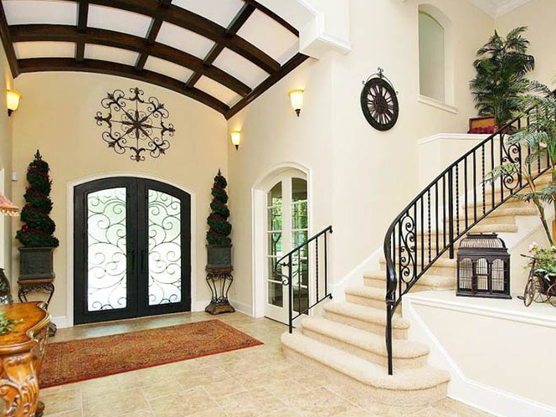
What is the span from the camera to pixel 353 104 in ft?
15.0

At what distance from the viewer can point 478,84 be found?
6025mm

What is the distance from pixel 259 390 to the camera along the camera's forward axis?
10.7ft

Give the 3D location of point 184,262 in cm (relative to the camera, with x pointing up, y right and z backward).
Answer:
(-92, -159, -669)

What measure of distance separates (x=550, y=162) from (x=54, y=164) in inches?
250

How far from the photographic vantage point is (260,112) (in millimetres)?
6030

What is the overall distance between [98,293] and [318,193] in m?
3.83

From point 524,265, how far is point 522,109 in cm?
199

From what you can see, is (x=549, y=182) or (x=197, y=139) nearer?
(x=549, y=182)

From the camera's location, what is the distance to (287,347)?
3985 millimetres

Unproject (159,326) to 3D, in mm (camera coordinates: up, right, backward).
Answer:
(-1688, -1681, -5607)

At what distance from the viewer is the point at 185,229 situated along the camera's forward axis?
6724mm

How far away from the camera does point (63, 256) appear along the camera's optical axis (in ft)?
19.2

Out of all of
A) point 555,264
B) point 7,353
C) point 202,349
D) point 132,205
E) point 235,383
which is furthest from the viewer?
point 132,205

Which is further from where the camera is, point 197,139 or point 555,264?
point 197,139

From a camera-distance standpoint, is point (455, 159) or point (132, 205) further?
point (132, 205)

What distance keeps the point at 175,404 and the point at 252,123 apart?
14.3 feet

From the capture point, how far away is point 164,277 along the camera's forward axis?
21.4 feet

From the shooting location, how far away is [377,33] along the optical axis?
4.87 meters

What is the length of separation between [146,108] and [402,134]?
13.6 ft

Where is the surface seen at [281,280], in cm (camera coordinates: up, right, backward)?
(-105, 6, -560)

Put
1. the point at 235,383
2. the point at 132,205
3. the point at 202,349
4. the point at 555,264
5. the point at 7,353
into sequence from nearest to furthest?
1. the point at 7,353
2. the point at 555,264
3. the point at 235,383
4. the point at 202,349
5. the point at 132,205

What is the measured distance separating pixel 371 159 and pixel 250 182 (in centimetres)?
223
